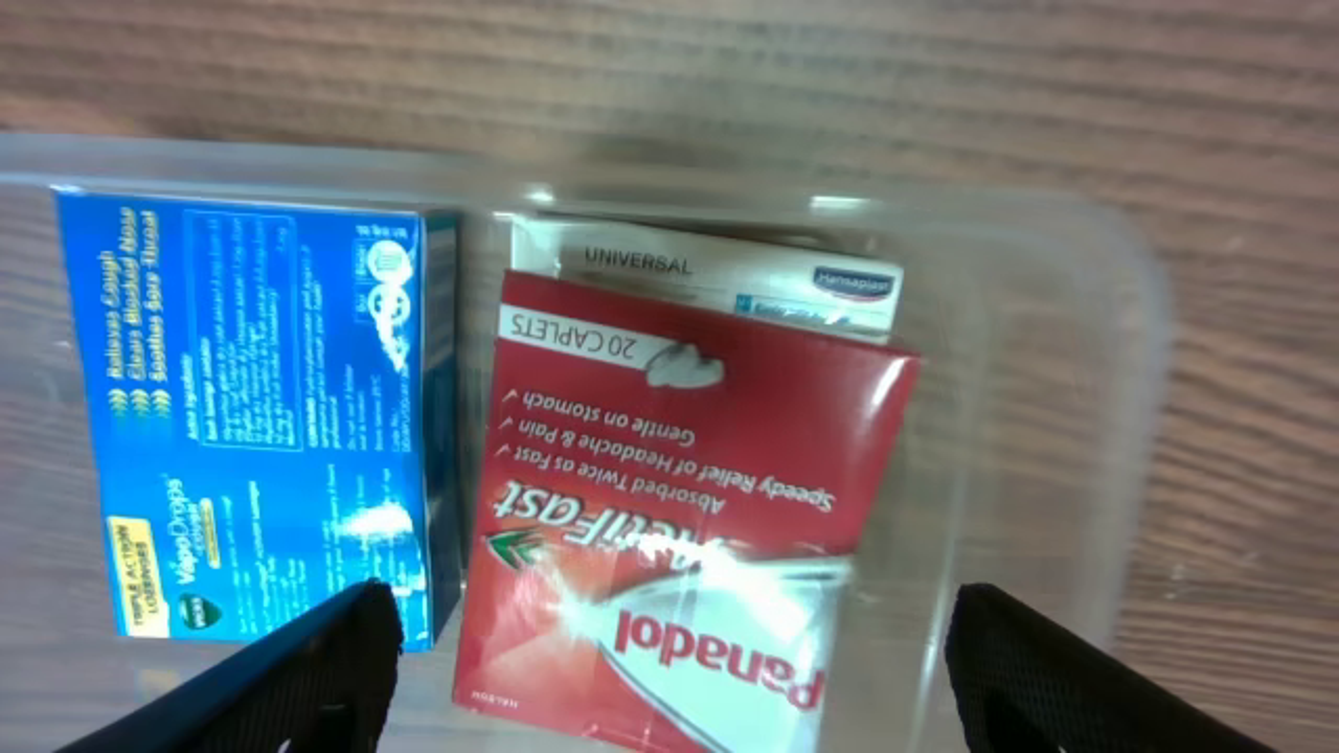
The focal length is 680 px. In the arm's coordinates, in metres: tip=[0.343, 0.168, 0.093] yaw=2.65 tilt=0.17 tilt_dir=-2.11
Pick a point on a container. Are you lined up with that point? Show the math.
Container: pixel (1034, 316)
Spot straight below the gripper: (662, 547)
Offset right in the picture ≈ 0.100 m
Offset up in the picture ≈ 0.027 m
Picture right, in the arm's axes = (cos(yaw), sin(yaw)) = (cos(2.65), sin(2.65)) = (-0.882, 0.472)
Picture up, in the arm's axes = (-sin(yaw), cos(yaw)) = (-0.472, -0.882)
Move = offset right × picture right + offset up × picture up = 0.100 × (-0.882, 0.472) + 0.027 × (-0.472, -0.882) = (-0.101, 0.023) m
New position = tip + move = (0.343, 0.168) + (-0.101, 0.023) = (0.242, 0.191) m
Length of the move = √((-0.101)² + 0.023²) = 0.104 m
Lined up (within 0.02 m)? 0.104 ≥ 0.02, so no
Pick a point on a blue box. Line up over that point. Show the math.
Blue box: pixel (266, 316)
Spot straight below the gripper: (662, 547)
Offset right in the picture ≈ -0.087 m
Offset up in the picture ≈ 0.032 m
Picture right, in the arm's axes = (cos(yaw), sin(yaw)) = (cos(2.65), sin(2.65)) = (-0.882, 0.472)
Picture up, in the arm's axes = (-sin(yaw), cos(yaw)) = (-0.472, -0.882)
Move = offset right × picture right + offset up × picture up = -0.087 × (-0.882, 0.472) + 0.032 × (-0.472, -0.882) = (0.062, -0.069) m
New position = tip + move = (0.343, 0.168) + (0.062, -0.069) = (0.405, 0.099) m
Length of the move = √(0.062² + (-0.069)²) = 0.093 m
Lined up before the move (within 0.02 m)? 0.093 ≥ 0.02, so no
